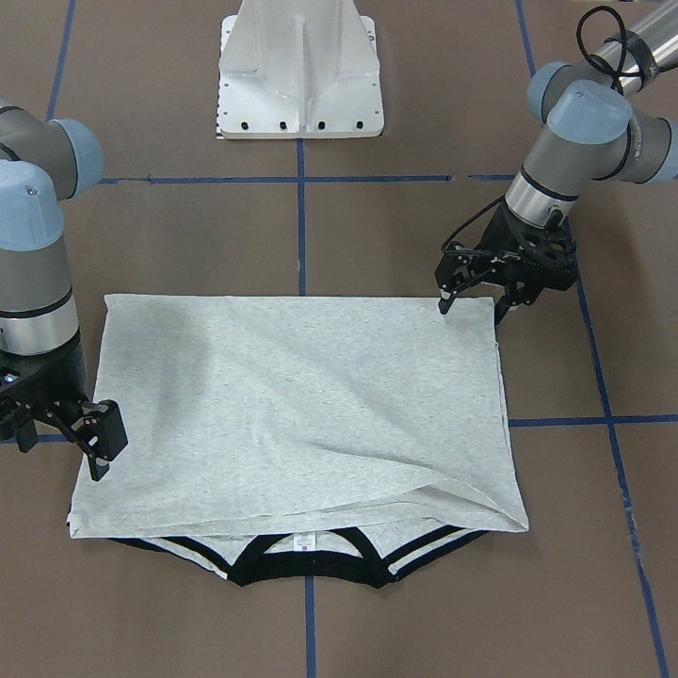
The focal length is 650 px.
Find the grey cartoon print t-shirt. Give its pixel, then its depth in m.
(273, 439), 0.809 m
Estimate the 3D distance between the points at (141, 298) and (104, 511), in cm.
28.3
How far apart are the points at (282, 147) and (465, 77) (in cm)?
34.7
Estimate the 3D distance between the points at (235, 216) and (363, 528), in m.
0.489
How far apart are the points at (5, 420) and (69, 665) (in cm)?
33.8
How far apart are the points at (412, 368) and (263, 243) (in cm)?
28.7
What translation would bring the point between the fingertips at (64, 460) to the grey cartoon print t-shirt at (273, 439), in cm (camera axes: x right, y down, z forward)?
21.2, -0.6, 10.9
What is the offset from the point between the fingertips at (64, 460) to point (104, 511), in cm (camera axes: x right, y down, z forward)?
2.2, 7.0, 5.7
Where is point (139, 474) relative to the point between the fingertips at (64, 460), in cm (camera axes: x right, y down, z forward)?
5.2, 3.3, 9.1
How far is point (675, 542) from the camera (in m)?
0.791
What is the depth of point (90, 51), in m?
1.086
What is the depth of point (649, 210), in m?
1.009
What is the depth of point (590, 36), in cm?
115.9
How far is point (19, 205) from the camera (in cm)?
49.2
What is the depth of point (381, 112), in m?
1.049
